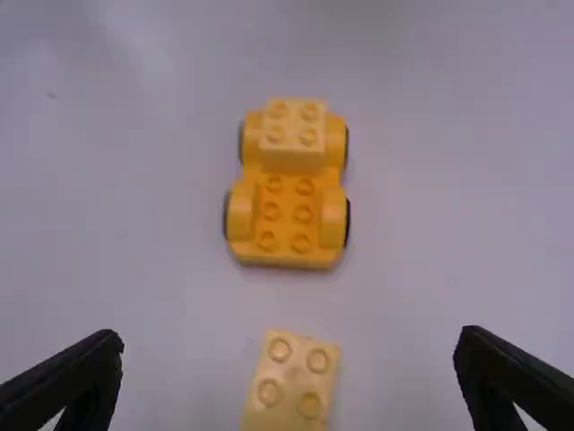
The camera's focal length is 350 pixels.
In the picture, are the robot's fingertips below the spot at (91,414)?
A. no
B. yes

A

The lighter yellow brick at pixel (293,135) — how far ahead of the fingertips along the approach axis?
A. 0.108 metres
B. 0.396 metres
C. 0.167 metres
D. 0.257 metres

A

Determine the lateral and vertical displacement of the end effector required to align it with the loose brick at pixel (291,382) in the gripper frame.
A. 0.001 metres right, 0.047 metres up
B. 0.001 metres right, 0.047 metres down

B

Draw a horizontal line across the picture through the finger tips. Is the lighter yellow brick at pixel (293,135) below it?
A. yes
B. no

B

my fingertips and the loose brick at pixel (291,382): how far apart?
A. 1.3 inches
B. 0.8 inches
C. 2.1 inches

C

